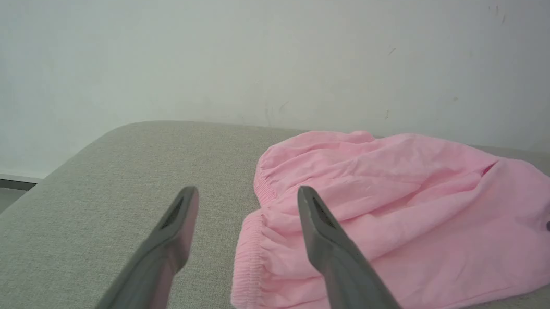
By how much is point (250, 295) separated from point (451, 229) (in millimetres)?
187

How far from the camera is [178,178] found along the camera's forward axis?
301 millimetres

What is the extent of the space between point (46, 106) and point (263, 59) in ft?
1.98

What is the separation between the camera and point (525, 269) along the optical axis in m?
0.21

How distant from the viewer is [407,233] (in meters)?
0.22

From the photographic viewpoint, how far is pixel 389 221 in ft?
0.74

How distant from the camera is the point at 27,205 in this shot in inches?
10.69

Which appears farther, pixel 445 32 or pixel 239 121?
pixel 239 121

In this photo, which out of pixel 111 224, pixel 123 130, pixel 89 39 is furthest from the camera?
pixel 89 39

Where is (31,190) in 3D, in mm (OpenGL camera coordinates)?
(-309, -46, -298)

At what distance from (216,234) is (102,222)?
0.12 meters

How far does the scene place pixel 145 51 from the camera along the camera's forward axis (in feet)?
1.80

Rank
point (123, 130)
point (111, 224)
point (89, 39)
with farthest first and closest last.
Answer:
1. point (89, 39)
2. point (123, 130)
3. point (111, 224)

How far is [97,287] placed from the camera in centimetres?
18.9

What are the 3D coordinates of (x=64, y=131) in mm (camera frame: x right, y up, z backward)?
(-595, 67, -682)

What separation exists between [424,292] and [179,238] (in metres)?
0.19

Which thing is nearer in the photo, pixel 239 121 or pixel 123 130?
pixel 123 130

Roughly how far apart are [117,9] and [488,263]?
0.70 metres

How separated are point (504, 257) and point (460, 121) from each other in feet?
1.46

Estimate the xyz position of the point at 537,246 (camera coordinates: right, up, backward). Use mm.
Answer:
(227, -79, -225)

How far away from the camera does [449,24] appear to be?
0.48 m

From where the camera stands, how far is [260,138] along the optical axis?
413mm

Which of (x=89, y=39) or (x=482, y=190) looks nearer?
(x=482, y=190)
